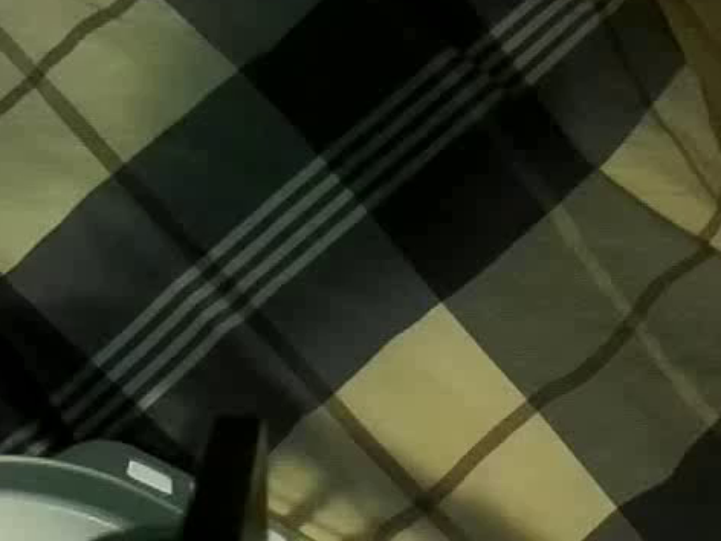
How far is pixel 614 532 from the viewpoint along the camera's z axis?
612 millimetres

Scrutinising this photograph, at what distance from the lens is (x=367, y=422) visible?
1.908ft

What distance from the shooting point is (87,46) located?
576 mm

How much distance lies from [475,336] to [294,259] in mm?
104

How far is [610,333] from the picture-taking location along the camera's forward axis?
1.960 feet

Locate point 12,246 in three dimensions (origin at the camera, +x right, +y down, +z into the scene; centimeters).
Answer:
(-17.1, -1.1, 55.2)

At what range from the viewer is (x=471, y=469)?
0.596m

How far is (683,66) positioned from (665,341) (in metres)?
0.201

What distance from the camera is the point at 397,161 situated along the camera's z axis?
0.564m

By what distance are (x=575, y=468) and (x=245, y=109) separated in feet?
0.849

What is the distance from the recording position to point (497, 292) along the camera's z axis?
581 millimetres

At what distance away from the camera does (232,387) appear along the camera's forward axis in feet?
1.849

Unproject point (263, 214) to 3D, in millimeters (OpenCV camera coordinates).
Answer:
(-48, -27, 557)

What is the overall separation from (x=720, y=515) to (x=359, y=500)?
20.2 cm

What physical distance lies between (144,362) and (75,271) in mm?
56

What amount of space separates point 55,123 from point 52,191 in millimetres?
36

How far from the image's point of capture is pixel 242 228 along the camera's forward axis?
0.556m

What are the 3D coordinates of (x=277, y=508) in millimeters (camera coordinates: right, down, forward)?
(-44, 125, 586)
